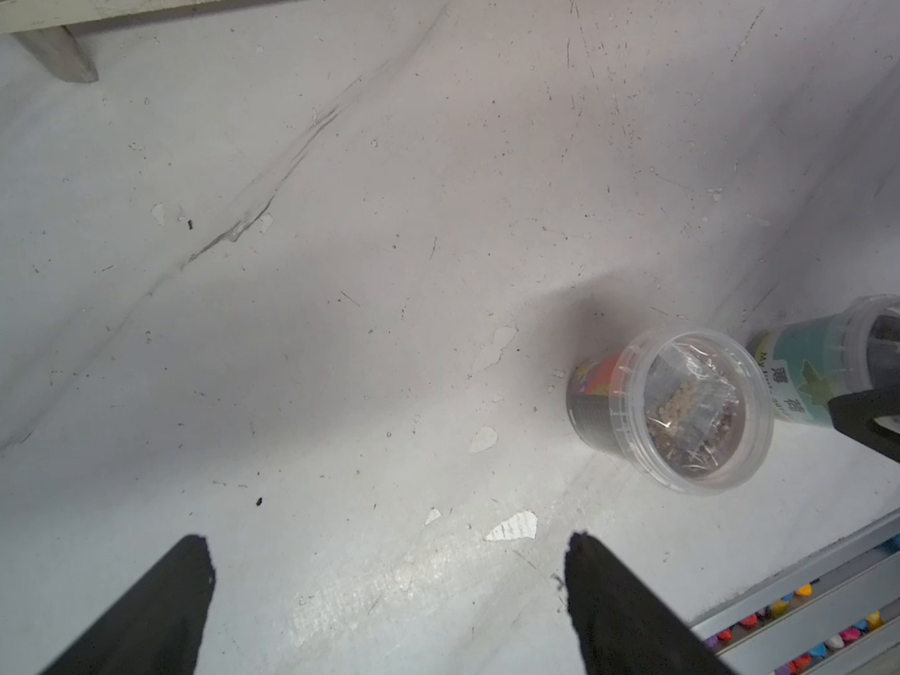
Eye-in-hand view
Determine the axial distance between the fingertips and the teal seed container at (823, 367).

12.6 cm

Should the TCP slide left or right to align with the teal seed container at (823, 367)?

right

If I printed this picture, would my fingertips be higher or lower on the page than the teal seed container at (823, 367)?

lower

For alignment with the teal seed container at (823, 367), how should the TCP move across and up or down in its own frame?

21.9 cm right, 3.7 cm down

